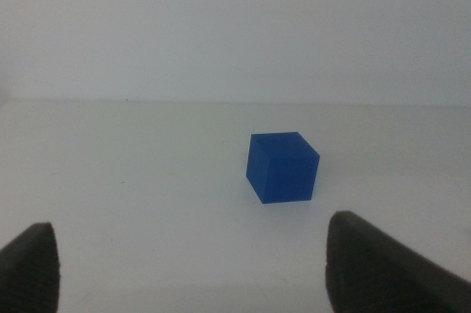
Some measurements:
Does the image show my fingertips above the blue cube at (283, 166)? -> No.
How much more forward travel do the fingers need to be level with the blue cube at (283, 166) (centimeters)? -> Looking down the gripper's axis, the fingertips are behind the blue cube at (283, 166) by 28.4cm.
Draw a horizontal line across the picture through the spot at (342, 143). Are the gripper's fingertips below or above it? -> In the picture, the gripper's fingertips are below the spot at (342, 143).
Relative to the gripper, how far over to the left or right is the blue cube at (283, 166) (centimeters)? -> The left/right gap between the gripper fingers and the blue cube at (283, 166) measures 9.2cm right.
